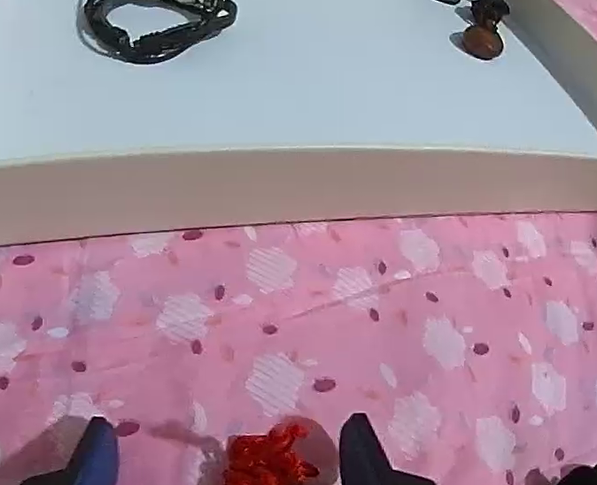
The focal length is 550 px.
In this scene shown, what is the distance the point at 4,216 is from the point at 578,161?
0.195 meters

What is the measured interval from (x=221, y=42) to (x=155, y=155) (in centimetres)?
12.3

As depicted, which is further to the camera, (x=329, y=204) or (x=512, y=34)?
(x=512, y=34)

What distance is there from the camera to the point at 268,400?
134 millimetres

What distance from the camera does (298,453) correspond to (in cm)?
12.6

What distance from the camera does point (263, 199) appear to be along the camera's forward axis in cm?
16.2

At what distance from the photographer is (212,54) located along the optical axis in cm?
23.0

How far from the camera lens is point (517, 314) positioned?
17.0 centimetres

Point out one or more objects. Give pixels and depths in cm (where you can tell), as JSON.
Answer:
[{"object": "brown pendant", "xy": [481, 39], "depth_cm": 28.1}, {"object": "black cord bracelet", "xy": [151, 15]}, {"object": "shallow white tray", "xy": [289, 183], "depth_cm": 16.0}, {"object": "red knotted tassel", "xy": [267, 466], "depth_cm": 11.3}]

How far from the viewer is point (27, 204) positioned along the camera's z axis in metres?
0.138

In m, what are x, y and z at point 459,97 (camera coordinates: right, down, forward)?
(0.078, -0.070, 0.249)

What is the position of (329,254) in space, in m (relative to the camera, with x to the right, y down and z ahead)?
(0.009, 0.004, 0.170)

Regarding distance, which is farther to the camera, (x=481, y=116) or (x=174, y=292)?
(x=481, y=116)

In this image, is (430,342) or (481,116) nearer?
(430,342)

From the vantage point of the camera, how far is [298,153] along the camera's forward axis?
15.1cm

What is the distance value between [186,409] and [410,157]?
0.318 feet

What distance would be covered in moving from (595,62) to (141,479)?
31.0 cm

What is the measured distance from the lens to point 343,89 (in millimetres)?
231
